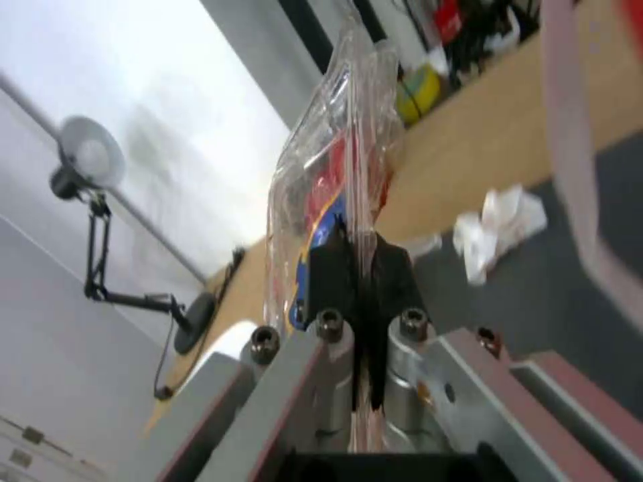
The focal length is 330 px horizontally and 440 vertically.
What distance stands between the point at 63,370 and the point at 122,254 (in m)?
0.35

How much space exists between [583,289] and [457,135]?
298mm

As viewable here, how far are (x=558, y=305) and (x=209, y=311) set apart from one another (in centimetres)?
76.7

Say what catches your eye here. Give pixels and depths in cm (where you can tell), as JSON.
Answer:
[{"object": "crumpled tissue", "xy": [499, 227], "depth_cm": 35.9}, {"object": "clear clamshell tray", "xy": [335, 181]}]

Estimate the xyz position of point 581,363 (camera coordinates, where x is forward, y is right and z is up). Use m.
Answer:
(0.266, 0.211, -0.075)

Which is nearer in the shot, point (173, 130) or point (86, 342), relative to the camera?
point (173, 130)

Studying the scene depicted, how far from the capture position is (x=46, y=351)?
103.1 centimetres

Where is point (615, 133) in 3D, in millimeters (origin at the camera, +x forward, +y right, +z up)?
(349, 313, 87)

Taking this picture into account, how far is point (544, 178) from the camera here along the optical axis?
1.248 feet

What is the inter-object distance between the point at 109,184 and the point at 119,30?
0.797 ft

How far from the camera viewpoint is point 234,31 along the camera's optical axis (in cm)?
67.2

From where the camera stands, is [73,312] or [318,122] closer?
[318,122]

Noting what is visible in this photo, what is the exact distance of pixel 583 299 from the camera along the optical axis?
0.29m

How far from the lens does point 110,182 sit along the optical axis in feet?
2.27

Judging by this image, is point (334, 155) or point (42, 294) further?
point (42, 294)

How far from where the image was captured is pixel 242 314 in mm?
744

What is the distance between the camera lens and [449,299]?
1.259 feet

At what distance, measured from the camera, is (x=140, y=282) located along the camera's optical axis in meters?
1.09
